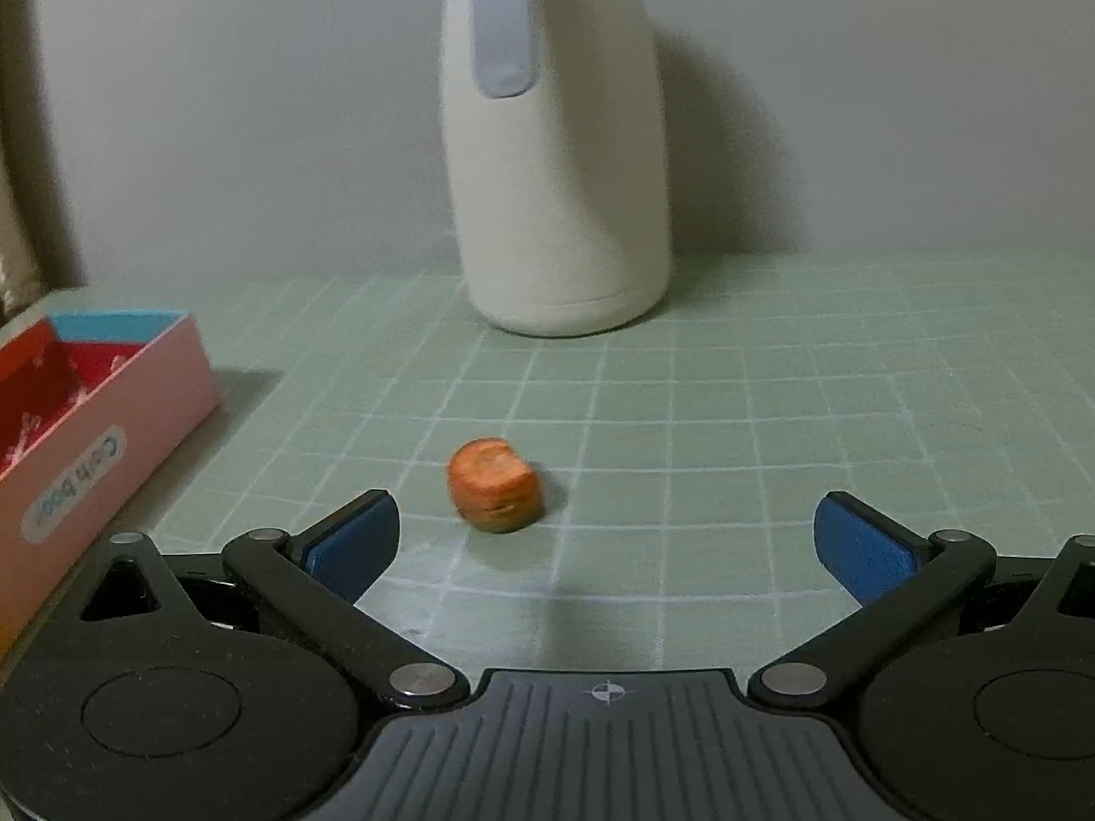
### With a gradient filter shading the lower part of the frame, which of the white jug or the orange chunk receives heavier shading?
The orange chunk

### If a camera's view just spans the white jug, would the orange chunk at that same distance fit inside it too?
Yes

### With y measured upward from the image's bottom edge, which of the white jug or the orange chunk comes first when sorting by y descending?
The white jug

